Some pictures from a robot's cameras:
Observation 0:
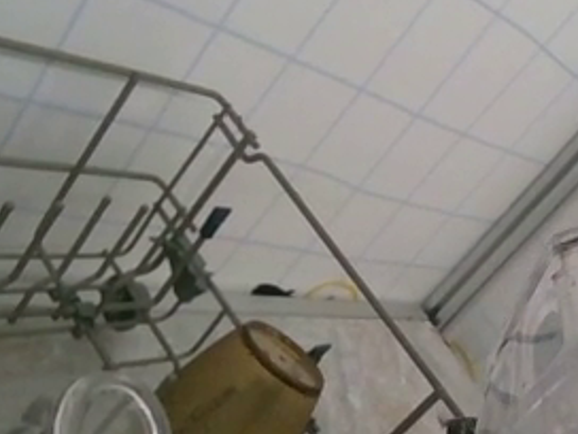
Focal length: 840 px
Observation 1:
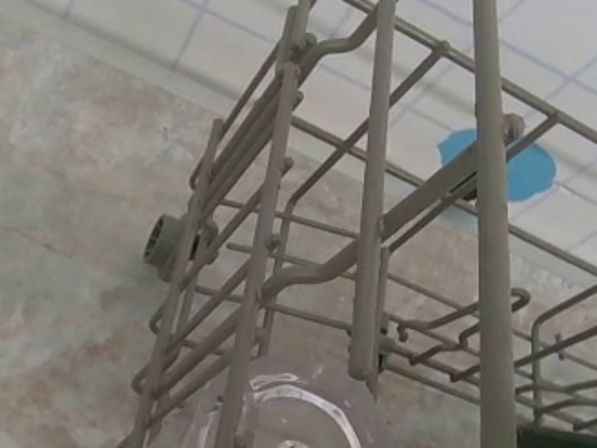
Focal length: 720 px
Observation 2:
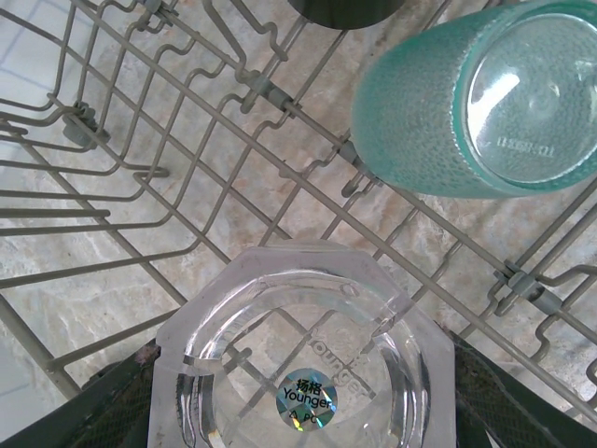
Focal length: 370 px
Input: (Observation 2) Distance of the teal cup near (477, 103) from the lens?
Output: 10.4 cm
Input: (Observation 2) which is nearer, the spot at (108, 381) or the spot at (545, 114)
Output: The spot at (108, 381)
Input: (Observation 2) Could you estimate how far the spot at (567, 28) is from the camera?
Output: 9.7 cm
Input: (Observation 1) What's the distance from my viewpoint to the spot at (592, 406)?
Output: 46.9 cm
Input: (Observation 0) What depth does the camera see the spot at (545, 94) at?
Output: 72.8 cm
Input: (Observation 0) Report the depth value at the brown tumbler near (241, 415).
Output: 37.9 cm
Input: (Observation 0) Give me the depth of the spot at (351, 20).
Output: 56.2 cm
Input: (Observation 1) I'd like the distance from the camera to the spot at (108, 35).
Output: 45.7 cm
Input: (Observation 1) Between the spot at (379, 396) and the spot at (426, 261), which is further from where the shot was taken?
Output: The spot at (426, 261)
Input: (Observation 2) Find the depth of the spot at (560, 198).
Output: 20.9 cm
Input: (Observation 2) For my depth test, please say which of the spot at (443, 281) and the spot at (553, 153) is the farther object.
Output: The spot at (443, 281)
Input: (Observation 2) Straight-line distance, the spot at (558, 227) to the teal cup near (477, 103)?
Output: 14.9 cm
